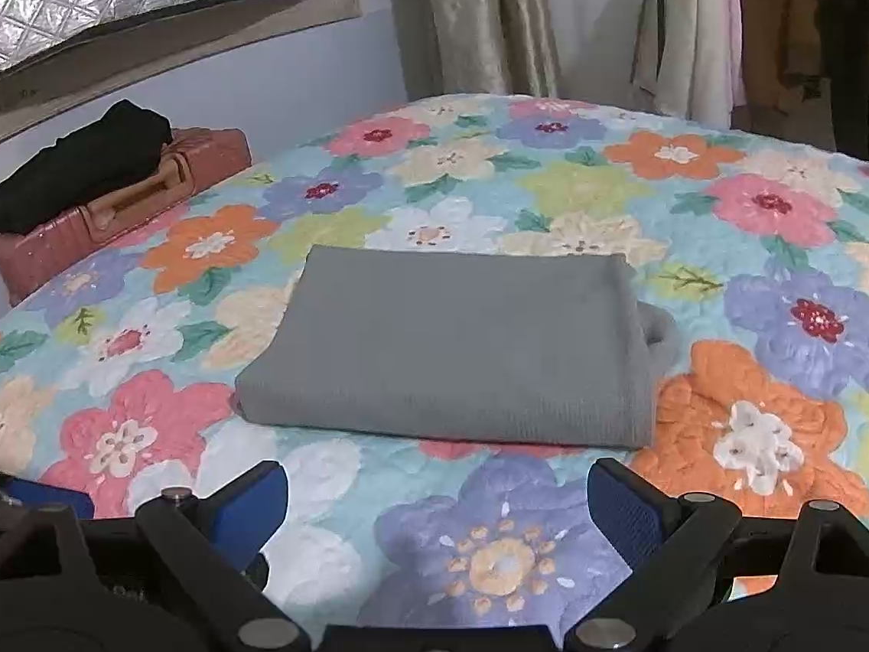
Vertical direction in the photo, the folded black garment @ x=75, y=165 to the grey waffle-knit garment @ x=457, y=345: down.
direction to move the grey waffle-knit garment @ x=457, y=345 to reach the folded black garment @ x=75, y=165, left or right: left
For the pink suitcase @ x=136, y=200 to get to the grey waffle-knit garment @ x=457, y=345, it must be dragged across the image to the right.
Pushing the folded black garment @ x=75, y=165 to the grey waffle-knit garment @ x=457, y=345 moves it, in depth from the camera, closer
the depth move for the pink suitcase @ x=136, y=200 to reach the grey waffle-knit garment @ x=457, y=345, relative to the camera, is closer
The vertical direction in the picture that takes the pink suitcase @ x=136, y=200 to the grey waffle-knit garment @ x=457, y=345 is down.
